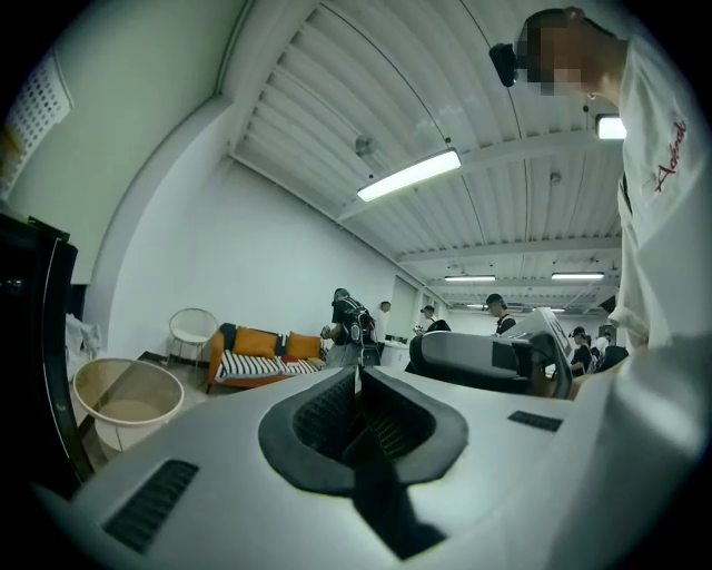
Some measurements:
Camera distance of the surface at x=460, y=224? About 244.9 centimeters.
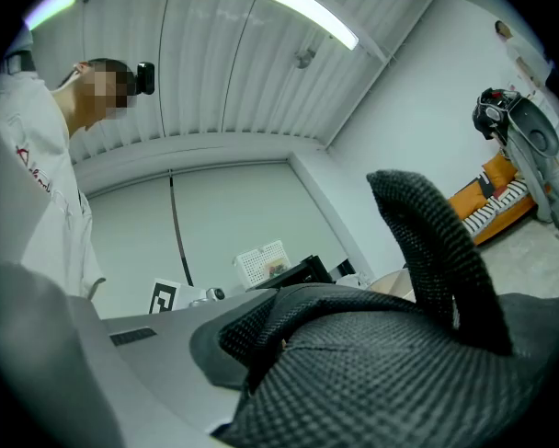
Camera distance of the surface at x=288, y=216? About 173.6 centimeters.
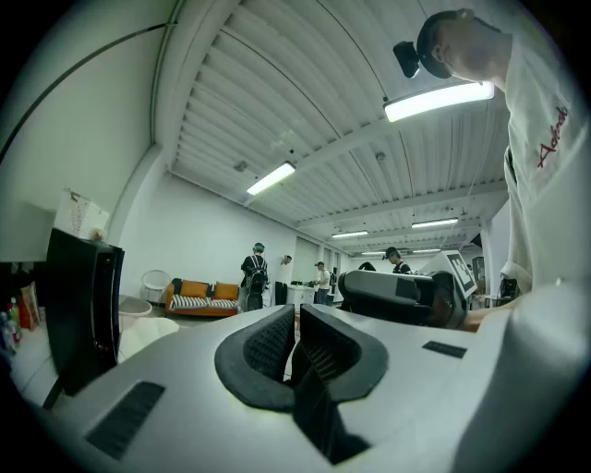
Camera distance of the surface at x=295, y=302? About 390.6 centimeters.
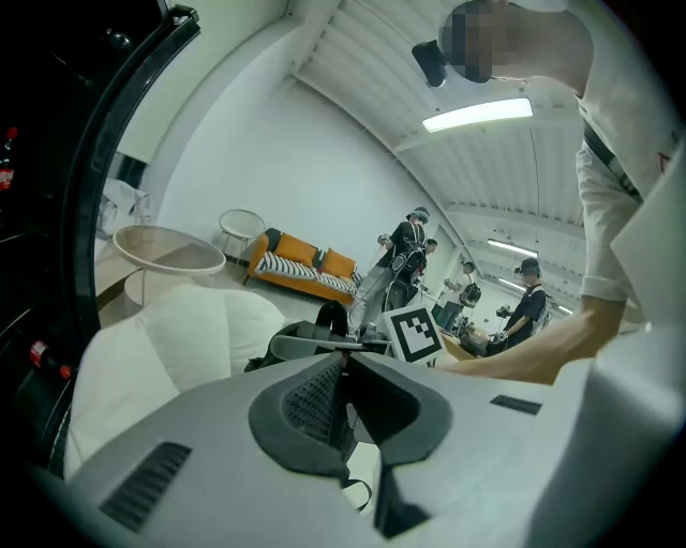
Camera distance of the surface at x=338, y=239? About 257.1 centimeters.
